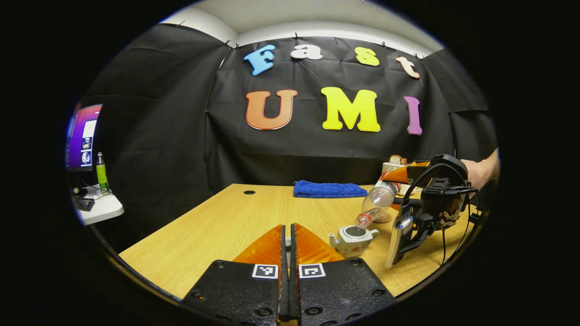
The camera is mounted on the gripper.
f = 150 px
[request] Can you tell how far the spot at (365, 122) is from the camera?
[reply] That's 0.669 metres.
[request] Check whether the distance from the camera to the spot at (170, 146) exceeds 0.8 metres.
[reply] Nope
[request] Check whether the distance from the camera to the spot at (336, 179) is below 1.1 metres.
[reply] Yep
